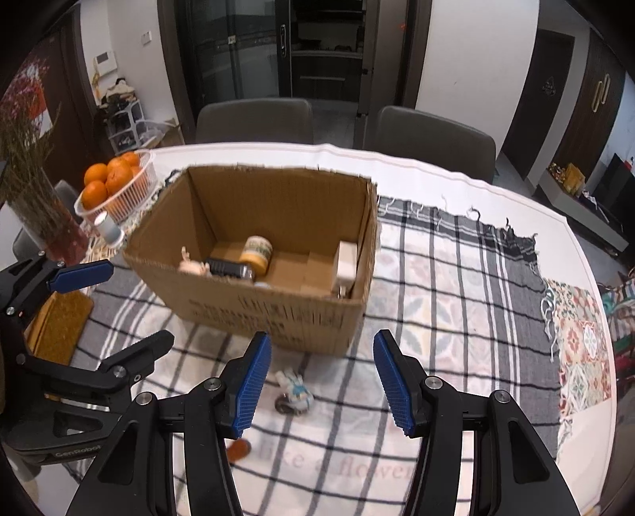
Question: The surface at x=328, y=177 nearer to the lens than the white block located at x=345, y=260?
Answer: yes

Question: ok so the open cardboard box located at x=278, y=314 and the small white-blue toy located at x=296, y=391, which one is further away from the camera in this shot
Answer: the small white-blue toy

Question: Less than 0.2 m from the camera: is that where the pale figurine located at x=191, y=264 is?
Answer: no

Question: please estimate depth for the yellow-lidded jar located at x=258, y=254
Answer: 0.315 m

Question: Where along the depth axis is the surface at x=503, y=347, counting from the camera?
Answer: 0.281 m

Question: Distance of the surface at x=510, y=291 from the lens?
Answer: 0.334 m

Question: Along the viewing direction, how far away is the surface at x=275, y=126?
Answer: 0.563 m

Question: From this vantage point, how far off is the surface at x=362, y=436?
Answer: 0.229 m

